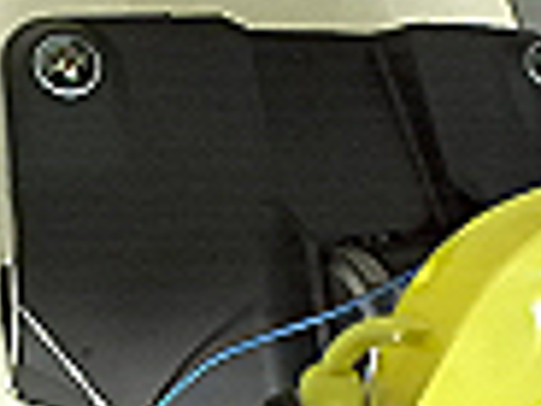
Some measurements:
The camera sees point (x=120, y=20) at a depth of 47.0 cm.
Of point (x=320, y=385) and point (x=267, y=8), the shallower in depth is point (x=320, y=385).
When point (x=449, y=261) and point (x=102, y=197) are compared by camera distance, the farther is point (x=102, y=197).
